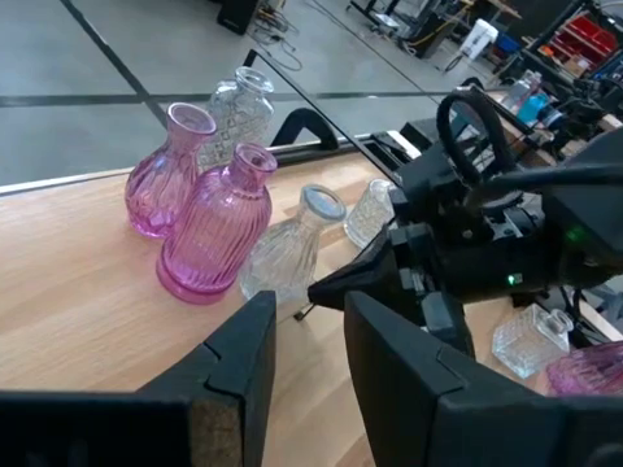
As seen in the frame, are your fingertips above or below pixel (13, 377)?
Above.
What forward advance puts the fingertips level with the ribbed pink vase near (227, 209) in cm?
18.1
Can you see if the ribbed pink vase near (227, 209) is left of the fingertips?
Yep.
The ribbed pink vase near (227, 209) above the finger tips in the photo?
Yep.
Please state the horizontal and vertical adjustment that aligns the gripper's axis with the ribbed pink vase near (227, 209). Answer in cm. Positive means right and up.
-4.5, -2.5
